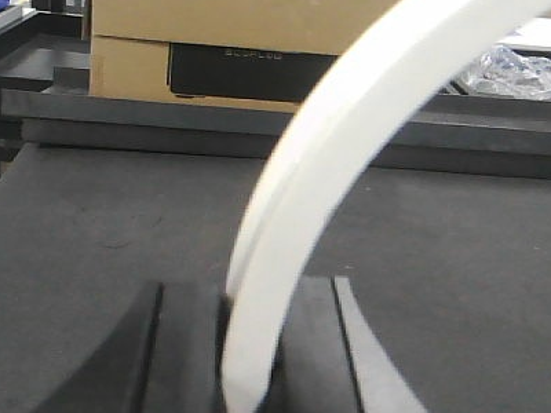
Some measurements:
The depth at point (x=307, y=267) is 75.2 centimeters.
The depth of point (x=398, y=393) is 8.5 centimeters.
The depth at point (x=183, y=30) is 92.1 centimeters.
Relative to the camera, point (x=474, y=92) sits at a depth of 159.8 centimeters.
The estimated distance from point (x=307, y=267) to point (x=398, y=393) is 66.9 centimeters.
Point (x=386, y=382) lies at roughly 8.7 centimeters from the camera.
Taking depth into account, point (x=474, y=92) and point (x=210, y=92) are 85.1 centimeters apart.
